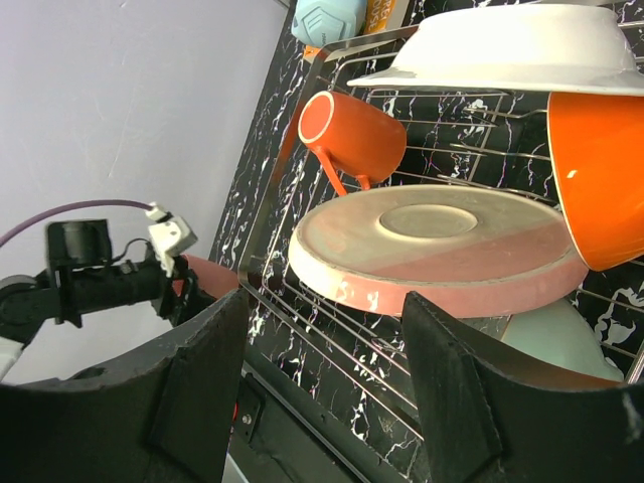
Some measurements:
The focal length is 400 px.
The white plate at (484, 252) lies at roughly 23.6 centimetres from the camera.
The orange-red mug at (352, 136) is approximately 9.1 centimetres in width.
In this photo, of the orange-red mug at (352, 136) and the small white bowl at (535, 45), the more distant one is the orange-red mug.
